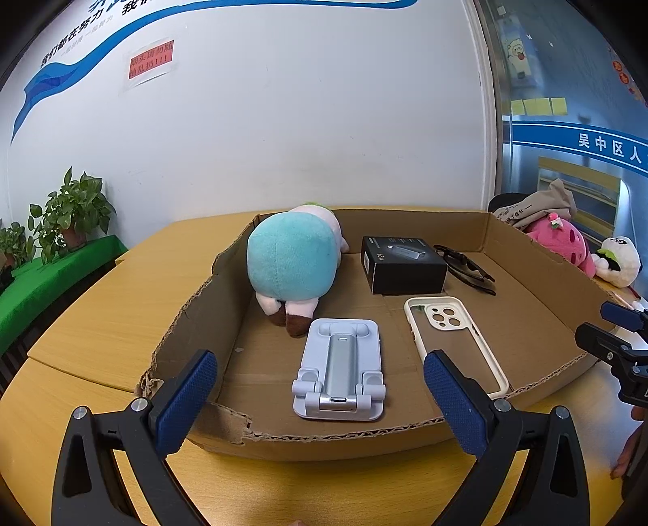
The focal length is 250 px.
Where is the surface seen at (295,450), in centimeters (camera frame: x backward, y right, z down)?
(-10.7, -1.3, 8.9)

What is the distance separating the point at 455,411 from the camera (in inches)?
2.85

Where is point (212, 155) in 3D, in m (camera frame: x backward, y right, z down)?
(-0.755, -0.386, -0.441)

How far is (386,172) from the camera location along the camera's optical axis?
83.7 cm

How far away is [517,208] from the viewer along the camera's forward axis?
50.2 cm

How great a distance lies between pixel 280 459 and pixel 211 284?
0.494ft

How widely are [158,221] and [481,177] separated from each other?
1.376 metres

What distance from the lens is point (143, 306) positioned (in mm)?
305

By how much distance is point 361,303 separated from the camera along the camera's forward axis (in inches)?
11.44

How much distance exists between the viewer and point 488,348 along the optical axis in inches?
8.09

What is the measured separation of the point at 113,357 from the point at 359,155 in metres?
0.887

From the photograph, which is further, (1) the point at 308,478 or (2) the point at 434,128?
(2) the point at 434,128

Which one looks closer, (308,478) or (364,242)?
(308,478)

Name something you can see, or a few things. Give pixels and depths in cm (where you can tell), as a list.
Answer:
- shallow cardboard box (336, 441): 9.9 cm
- pale blue folding phone stand (340, 368): 17.4 cm
- pink plush (561, 243)
- black carton (401, 265): 28.9 cm
- white panda plush (620, 261)
- cream phone case (454, 340): 22.5 cm

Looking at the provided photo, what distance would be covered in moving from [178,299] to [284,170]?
2.100 ft

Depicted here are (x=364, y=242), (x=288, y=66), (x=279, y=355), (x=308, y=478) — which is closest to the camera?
(x=308, y=478)

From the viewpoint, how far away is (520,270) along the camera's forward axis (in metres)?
0.318

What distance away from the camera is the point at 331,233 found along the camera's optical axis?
0.267 metres
